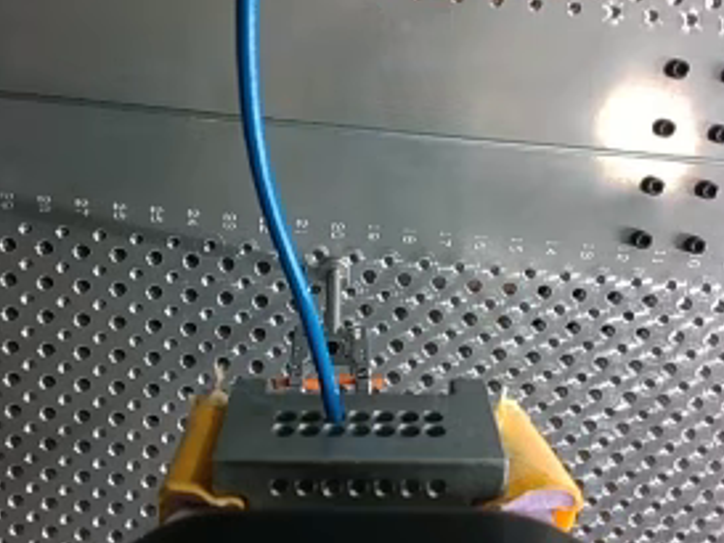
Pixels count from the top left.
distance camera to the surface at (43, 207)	17.1 inches
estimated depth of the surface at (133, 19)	16.2 inches
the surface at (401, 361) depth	18.2 inches
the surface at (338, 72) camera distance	16.5 inches
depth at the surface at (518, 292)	17.9 inches
